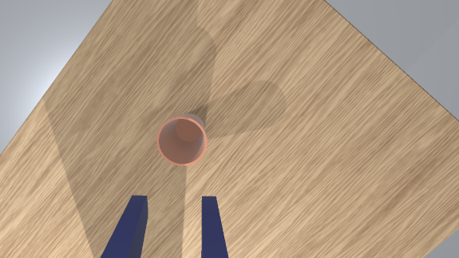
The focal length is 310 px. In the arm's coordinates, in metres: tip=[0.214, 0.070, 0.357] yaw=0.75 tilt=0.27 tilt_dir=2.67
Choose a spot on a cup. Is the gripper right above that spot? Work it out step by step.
Cup: at (182, 140)
Spot straight below the gripper: (213, 100)
Gap right in the picture ≈ -0.046 m
Gap up in the picture ≈ -0.062 m
Picture right, in the arm's axes = (cos(yaw), sin(yaw)) = (cos(0.75), sin(0.75)) = (0.732, 0.682)
Picture up, in the arm's axes = (-sin(yaw), cos(yaw)) = (-0.682, 0.732)
Move = gap right * picture right + gap up * picture up = -0.046 * (0.732, 0.682) + (-0.062) * (-0.682, 0.732) = (0.009, -0.077) m
New position = tip + move = (0.214, 0.070) + (0.009, -0.077) = (0.223, -0.007) m
Length of the move = sqrt(0.009^2 + (-0.077)^2) = 0.078 m
Lined up (within 0.02 m)? 0.078 >= 0.02, so no
